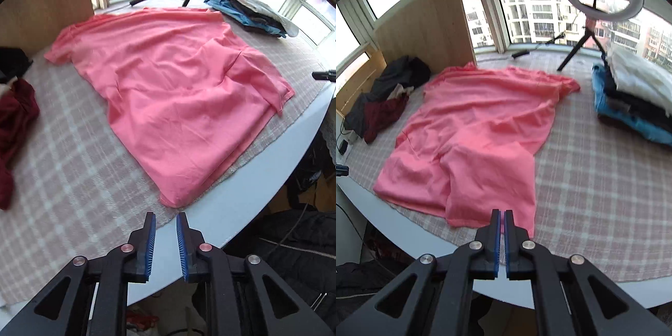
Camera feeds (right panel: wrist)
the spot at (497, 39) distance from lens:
19in
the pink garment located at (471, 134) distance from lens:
13in
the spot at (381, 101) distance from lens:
20in
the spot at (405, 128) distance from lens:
16in
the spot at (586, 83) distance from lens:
15in
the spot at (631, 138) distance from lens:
11in
